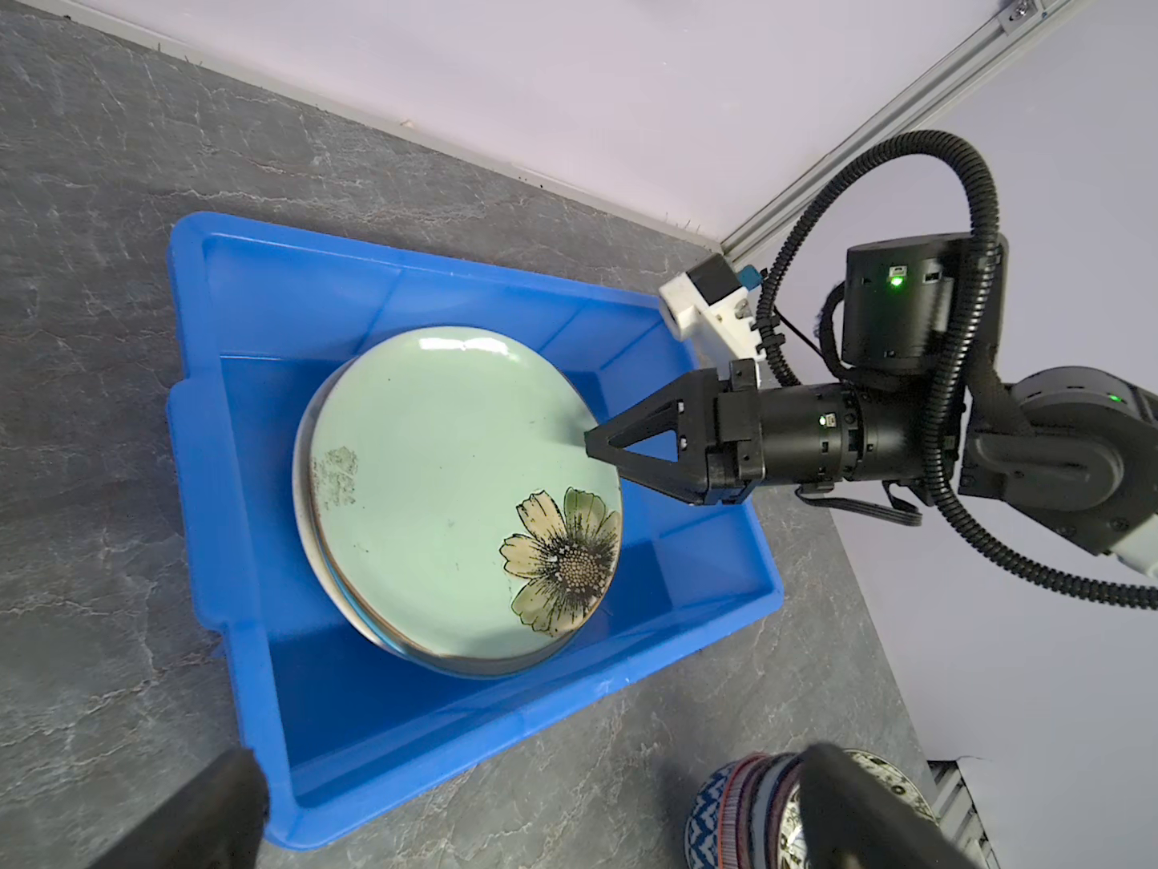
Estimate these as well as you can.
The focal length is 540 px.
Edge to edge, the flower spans 3.0 inches.
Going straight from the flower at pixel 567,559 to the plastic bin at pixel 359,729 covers 6.2 inches.
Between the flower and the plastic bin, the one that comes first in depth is the plastic bin.
